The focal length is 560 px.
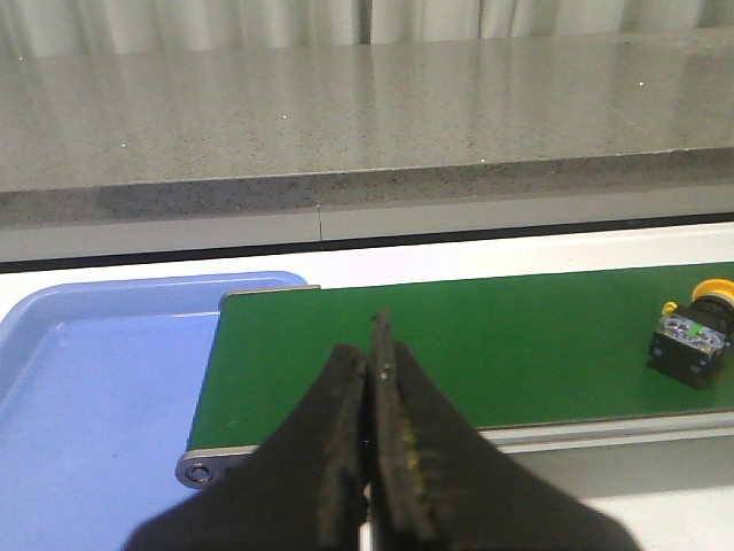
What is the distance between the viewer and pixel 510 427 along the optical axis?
0.33m

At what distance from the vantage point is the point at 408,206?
2.001 ft

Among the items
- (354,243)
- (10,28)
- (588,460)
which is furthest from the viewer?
(10,28)

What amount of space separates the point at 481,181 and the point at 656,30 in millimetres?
794

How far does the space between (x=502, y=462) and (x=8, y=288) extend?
2.066ft

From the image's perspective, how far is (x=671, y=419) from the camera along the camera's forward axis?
327 mm

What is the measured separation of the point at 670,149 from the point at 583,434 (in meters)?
0.39

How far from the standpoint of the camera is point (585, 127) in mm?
667

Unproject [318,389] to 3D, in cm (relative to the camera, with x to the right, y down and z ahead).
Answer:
(-0.8, 2.4, 9.6)

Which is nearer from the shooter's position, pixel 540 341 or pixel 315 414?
pixel 315 414

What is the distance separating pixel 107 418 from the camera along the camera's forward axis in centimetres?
42.0

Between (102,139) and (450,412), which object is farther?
(102,139)

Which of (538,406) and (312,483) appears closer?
(312,483)

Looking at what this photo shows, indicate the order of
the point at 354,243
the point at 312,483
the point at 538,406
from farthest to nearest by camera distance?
the point at 354,243 → the point at 538,406 → the point at 312,483

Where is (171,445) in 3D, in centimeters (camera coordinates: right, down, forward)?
(-13.8, 13.7, 39.7)

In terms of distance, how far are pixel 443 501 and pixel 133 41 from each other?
1199 mm

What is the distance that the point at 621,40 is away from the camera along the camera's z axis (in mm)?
1066

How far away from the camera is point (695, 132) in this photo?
0.63 m

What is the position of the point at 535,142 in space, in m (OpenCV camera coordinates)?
(0.187, -0.120, 0.633)

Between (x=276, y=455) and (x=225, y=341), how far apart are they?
0.33 metres

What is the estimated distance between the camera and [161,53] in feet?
3.56

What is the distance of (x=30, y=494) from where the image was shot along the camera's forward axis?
36.6cm

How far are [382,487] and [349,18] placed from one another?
44.39 inches
